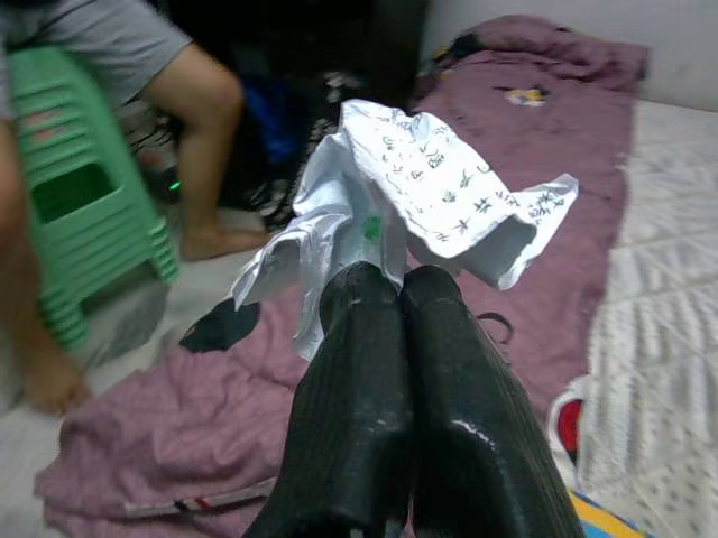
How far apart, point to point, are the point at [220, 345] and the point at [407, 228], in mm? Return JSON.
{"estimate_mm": 403}
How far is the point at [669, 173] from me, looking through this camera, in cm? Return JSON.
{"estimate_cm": 87.3}
